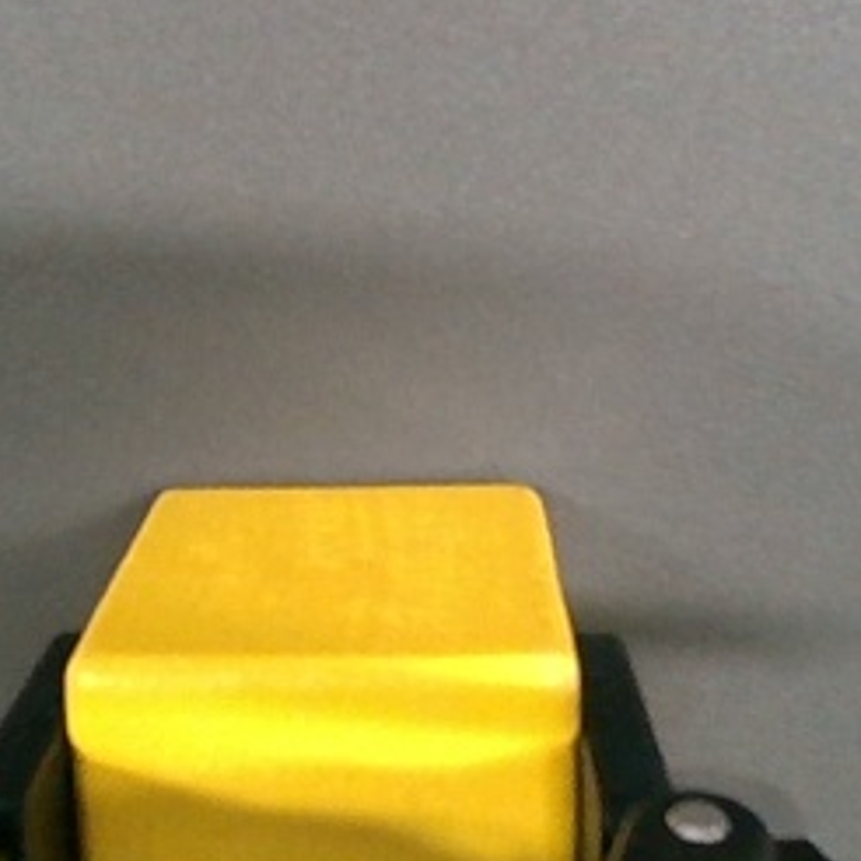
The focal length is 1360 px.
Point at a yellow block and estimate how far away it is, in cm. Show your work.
Pixel: (323, 677)
Endpoints: (78, 782), (575, 782)
Size in pixels = 575 - 78 = 497 px
Actual size ≈ 4.7 cm
Distance = focal length × actual size / size in pixels = 1360 × 4.7 / 497 = 12.9 cm
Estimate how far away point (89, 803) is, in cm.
12.8
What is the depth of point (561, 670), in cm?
12.7
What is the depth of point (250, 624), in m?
0.136
